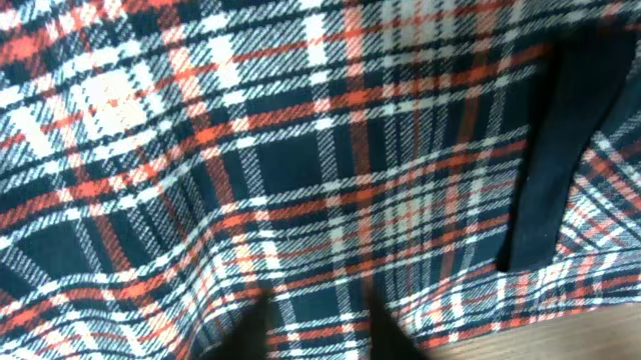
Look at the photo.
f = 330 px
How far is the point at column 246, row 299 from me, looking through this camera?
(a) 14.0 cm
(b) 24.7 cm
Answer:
(a)
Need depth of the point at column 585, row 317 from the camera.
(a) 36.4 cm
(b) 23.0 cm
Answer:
(b)
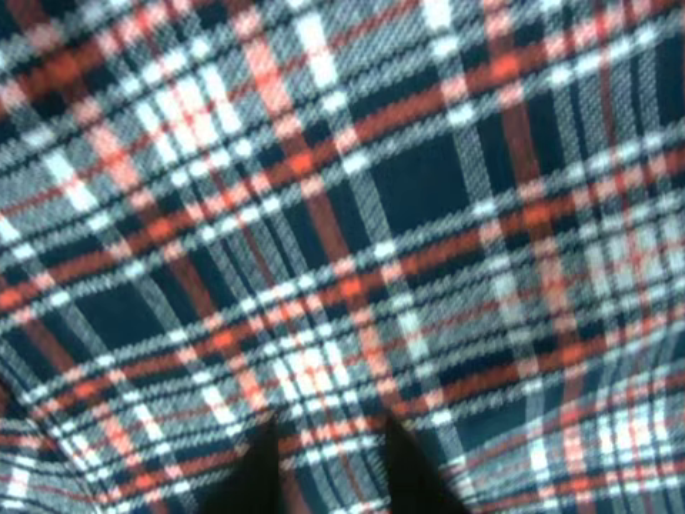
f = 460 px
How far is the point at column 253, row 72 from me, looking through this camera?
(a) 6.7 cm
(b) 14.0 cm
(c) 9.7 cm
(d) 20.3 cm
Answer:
(c)
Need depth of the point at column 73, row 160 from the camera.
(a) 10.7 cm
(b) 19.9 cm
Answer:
(a)
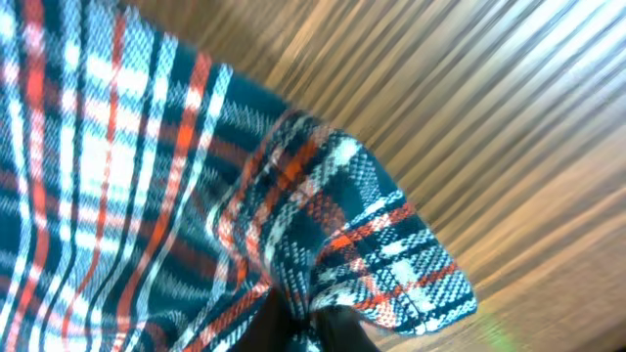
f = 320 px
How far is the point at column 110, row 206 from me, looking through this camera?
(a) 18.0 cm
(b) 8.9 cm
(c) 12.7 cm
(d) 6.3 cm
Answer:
(c)
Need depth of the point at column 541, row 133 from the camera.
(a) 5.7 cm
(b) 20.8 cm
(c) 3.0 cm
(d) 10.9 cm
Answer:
(d)
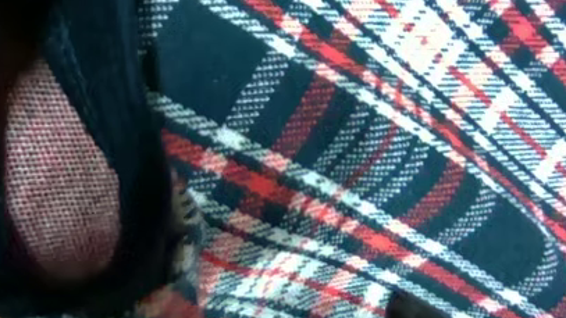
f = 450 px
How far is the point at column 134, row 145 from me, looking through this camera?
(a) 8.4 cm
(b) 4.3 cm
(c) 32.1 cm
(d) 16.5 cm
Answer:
(a)
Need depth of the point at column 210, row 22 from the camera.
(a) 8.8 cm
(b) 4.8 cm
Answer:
(a)
